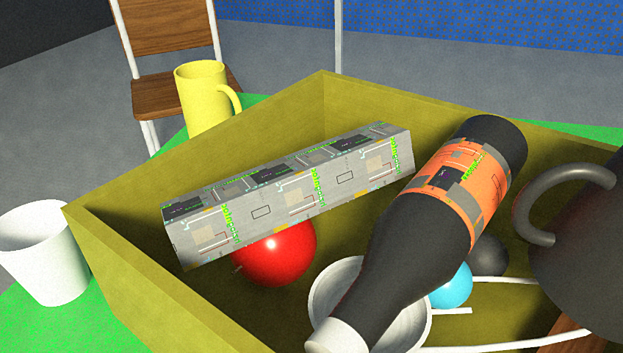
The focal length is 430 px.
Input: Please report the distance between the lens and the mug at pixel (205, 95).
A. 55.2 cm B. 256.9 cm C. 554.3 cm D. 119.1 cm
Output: A
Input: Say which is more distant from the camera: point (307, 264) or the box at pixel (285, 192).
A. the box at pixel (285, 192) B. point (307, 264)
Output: B
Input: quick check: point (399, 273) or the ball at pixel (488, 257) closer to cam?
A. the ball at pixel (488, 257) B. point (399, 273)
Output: B
